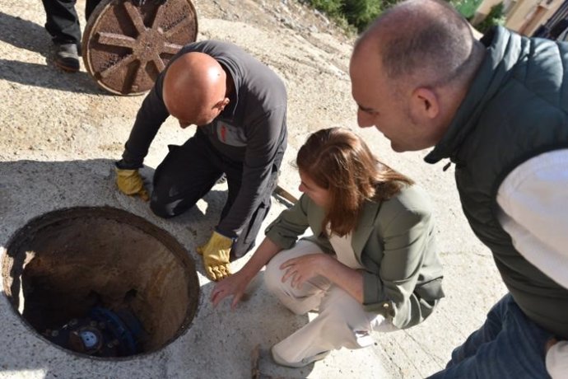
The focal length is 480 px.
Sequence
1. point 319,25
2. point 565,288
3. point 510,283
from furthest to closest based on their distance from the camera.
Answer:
point 319,25 > point 510,283 > point 565,288

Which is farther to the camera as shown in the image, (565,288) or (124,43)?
(124,43)

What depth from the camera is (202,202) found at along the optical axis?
3.12 metres

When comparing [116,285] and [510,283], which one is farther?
[116,285]

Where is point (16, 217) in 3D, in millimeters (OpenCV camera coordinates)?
(-1353, 144, 2432)

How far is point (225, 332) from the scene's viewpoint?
8.09ft

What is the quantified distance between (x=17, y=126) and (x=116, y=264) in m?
1.01

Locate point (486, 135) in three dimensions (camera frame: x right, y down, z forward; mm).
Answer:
(556, -148, 1322)

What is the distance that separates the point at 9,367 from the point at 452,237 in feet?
10.0

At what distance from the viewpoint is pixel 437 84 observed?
4.44 feet

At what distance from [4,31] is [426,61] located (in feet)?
10.9

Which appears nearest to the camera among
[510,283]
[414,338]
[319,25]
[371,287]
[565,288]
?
[565,288]

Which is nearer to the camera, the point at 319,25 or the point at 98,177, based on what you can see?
the point at 98,177

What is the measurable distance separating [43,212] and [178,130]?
119 cm

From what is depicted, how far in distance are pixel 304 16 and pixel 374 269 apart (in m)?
4.89

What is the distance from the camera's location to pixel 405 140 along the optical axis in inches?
60.1

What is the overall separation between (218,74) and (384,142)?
259 centimetres

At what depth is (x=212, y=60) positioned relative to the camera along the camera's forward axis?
2.17 m

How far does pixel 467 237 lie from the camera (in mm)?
3818

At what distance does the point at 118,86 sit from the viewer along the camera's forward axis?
3.37 metres

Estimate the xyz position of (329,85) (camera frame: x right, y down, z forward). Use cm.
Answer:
(46, -105, 484)

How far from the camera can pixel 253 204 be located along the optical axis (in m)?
2.56

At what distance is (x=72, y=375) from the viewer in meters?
2.05
